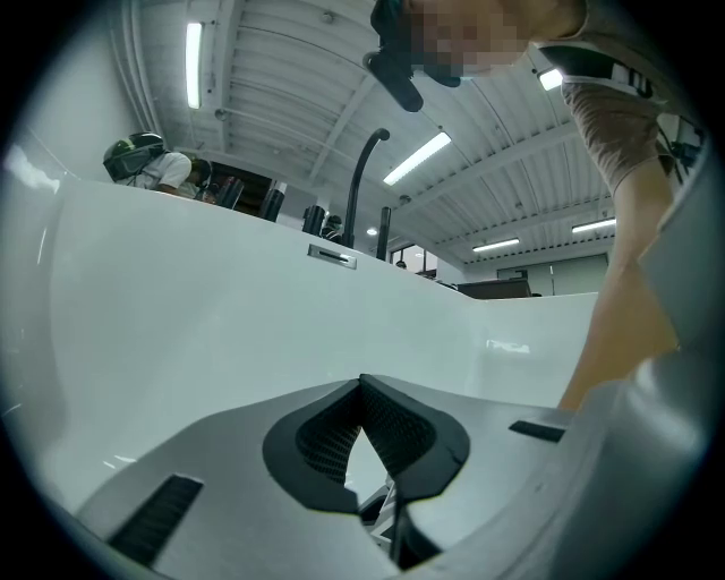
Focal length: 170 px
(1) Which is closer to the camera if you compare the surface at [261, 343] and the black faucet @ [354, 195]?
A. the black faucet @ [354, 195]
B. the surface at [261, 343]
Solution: B
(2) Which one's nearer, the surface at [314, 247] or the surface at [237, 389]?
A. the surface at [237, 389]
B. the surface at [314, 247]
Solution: A
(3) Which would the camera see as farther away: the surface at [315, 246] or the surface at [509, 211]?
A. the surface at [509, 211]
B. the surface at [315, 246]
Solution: A
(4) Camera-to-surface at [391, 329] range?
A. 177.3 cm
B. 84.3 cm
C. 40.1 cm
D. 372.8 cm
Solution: C
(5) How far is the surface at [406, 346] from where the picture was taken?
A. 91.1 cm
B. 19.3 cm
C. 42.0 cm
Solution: C
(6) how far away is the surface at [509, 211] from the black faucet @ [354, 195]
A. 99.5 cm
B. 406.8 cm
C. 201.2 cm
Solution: B
